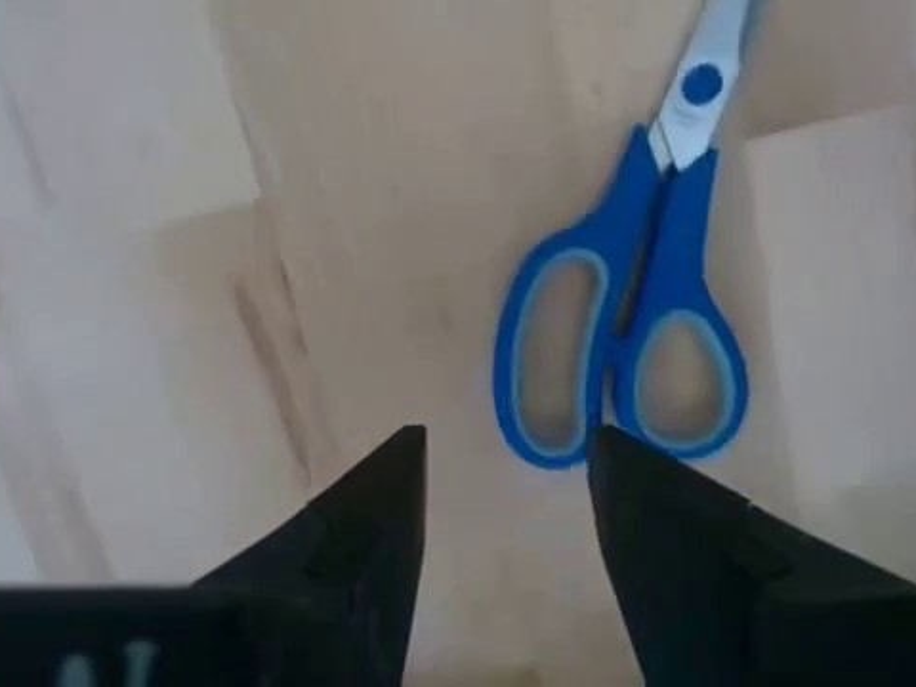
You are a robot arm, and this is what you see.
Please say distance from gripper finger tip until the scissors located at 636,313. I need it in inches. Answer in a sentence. That's about 3.8 in.
